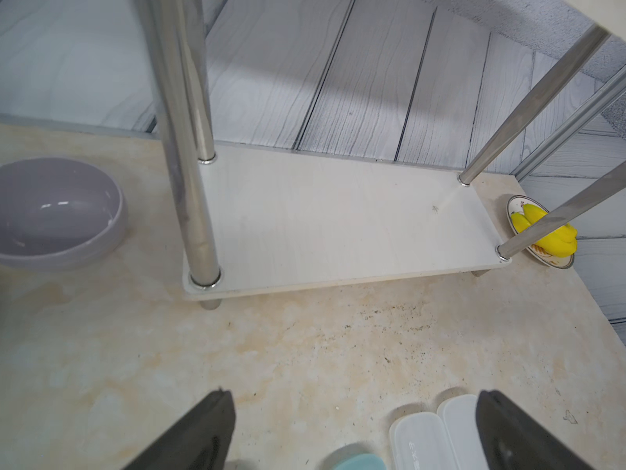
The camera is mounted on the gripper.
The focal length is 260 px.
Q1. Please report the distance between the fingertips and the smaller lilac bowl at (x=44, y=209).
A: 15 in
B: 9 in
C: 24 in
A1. A

